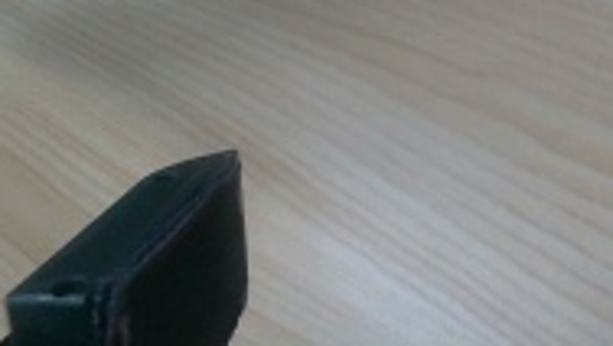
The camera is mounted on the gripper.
Q: Camera-to-point at (x=487, y=200) range, in centimetres? Round it.
A: The distance from the camera to the point at (x=487, y=200) is 20 centimeters.
Q: What's the z-distance of the point at (x=96, y=96) from the camera, in centimetres? Round it.
A: The estimated depth of the point at (x=96, y=96) from the camera is 27 centimeters.
Q: camera to the point at (x=132, y=17) distance pls
[centimetres] Round it.
A: From the viewpoint of this photo, the point at (x=132, y=17) is 30 centimeters away.
